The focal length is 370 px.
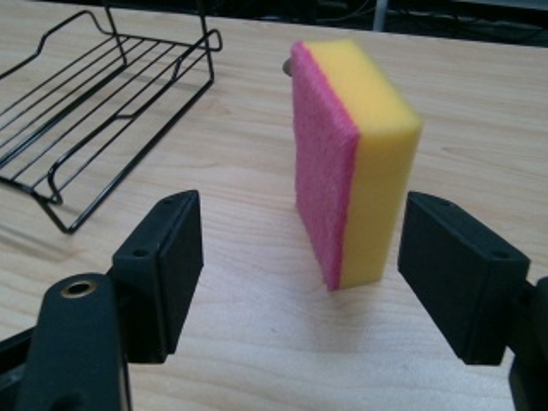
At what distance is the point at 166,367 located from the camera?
0.605ft

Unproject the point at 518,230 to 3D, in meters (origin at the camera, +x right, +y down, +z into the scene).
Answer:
(0.147, 0.015, 0.223)

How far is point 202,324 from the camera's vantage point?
0.649ft

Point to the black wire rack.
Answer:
(71,110)

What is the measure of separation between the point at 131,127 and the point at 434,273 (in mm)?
291

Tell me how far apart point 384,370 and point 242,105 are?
0.237 metres

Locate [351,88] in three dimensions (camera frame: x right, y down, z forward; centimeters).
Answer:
(2.9, -4.3, 13.8)

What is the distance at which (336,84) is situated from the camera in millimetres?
140

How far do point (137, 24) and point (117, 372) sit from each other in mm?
496

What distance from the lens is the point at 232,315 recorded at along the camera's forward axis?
0.200 metres

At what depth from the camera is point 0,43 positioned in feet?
1.467

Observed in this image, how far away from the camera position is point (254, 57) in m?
0.379

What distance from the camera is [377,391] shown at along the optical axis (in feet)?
0.563

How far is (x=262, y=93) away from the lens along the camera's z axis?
33.5cm

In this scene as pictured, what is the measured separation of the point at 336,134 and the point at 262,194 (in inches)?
5.07

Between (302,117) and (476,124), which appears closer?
(302,117)

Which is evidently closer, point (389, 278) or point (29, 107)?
point (389, 278)

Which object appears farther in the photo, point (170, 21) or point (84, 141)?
point (170, 21)
